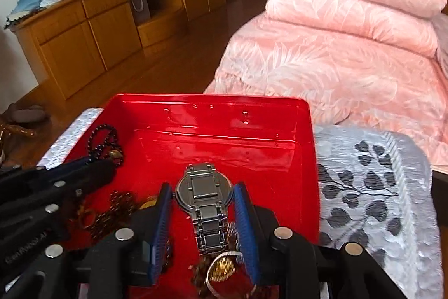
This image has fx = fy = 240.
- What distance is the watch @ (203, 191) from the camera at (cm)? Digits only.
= 12
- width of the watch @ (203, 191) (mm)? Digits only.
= 22
